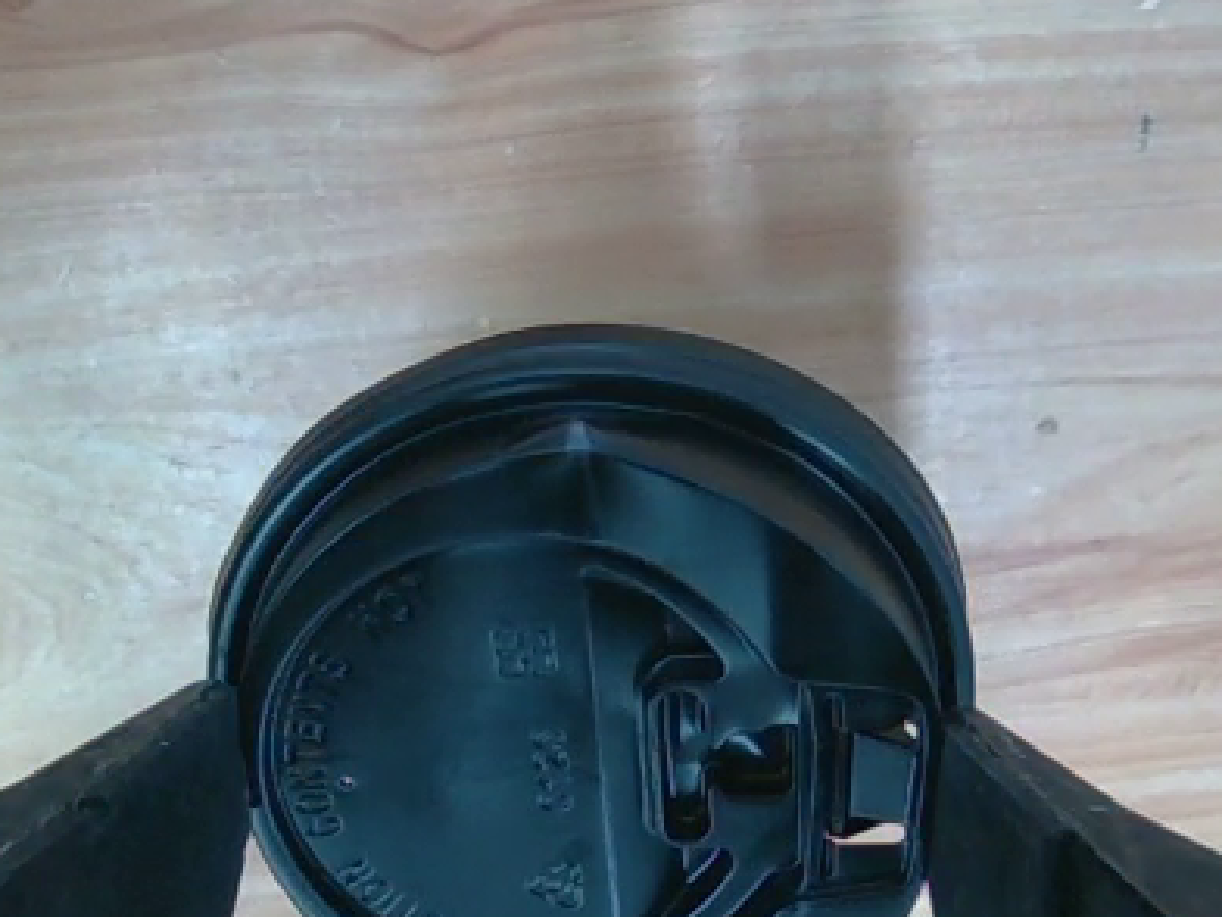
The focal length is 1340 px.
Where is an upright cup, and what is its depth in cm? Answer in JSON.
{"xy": [543, 566], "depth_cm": 13.3}
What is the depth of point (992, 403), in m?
0.199
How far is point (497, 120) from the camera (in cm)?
18.7
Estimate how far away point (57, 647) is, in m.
0.215
